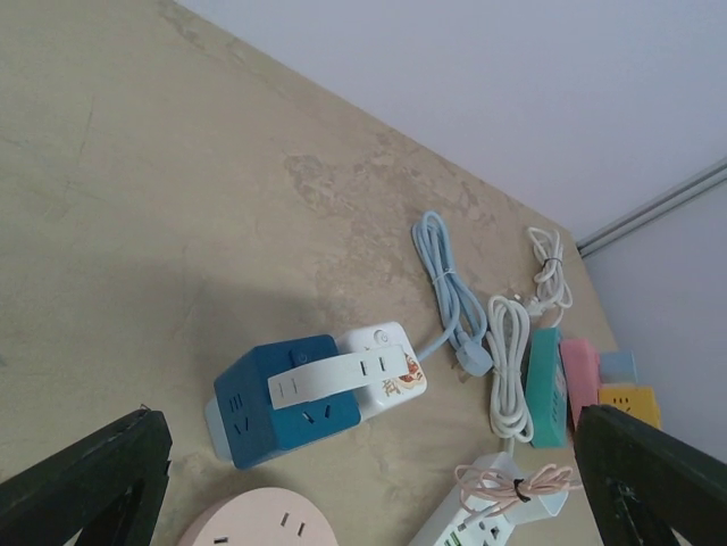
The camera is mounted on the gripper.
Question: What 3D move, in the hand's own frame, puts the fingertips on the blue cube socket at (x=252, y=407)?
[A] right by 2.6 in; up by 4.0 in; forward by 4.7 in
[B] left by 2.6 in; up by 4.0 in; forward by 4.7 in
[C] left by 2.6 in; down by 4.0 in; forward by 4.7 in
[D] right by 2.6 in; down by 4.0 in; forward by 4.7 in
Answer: [C]

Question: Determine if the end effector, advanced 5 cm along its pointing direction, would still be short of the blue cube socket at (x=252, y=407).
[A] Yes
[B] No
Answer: [A]

